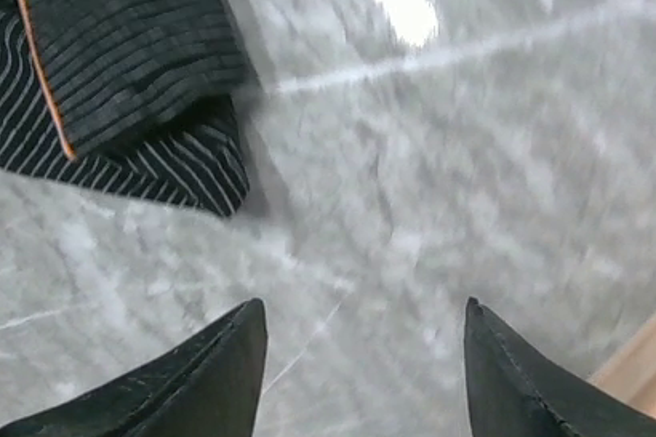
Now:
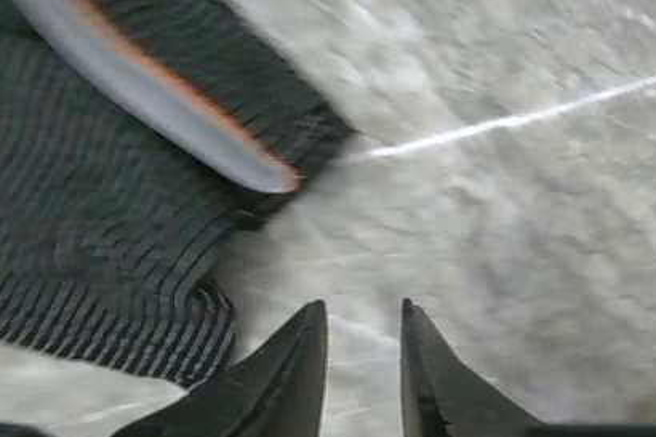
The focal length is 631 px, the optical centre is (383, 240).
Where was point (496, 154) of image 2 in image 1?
[393, 92]
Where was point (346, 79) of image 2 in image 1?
[271, 19]
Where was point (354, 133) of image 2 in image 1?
[270, 67]
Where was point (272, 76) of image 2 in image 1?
[206, 11]
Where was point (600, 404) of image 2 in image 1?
hidden
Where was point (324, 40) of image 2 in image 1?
out of view
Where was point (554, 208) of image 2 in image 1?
[443, 145]
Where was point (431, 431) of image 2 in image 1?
on the gripper
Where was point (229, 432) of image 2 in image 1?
on the gripper
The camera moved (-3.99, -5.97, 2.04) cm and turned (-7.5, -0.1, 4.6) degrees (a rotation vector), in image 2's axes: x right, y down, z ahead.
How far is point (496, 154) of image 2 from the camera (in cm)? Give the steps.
Match in image 1: (393, 92)
Lens distortion: small
Corrected for the turn = (393, 92) rotated by (7.5, 0.1, -4.6) degrees = (379, 1)
Shift in y = 1 − 154 = -153 px
Pixels from centre = 1 − 240 = -239 px
Depth = (focal length × move down − pixels from centre × move ahead) ÷ shift = (631 × (-5.97) − (-239) × 2.04) ÷ (-153) = (-3767.07 − (-487.56)) ÷ (-153) = -3279.51 ÷ (-153) = 21.4 cm
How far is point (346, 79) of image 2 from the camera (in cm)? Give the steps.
Match in image 1: (271, 19)
Lens distortion: small
Corrected for the turn = (271, 19) rotated by (7.5, 0.1, -4.6) degrees = (244, -68)
Shift in y = -68 − 79 = -147 px
Pixels from centre = -68 − 240 = -308 px
Depth = (focal length × move down − pixels from centre × move ahead) ÷ shift = (631 × (-5.97) − (-308) × 2.04) ÷ (-147) = (-3767.07 − (-628.32)) ÷ (-147) = -3138.75 ÷ (-147) = 21.4 cm
